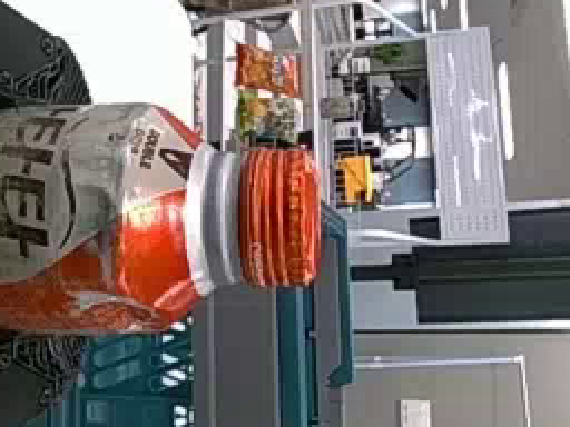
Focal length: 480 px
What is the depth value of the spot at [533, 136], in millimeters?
~5073 millimeters
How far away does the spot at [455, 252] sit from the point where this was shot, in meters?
~1.464 meters
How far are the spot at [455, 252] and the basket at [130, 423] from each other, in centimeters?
~133.8 centimeters
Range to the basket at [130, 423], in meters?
~0.266 meters
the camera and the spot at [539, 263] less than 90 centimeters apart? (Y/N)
N
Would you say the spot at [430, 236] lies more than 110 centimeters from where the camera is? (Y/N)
Y
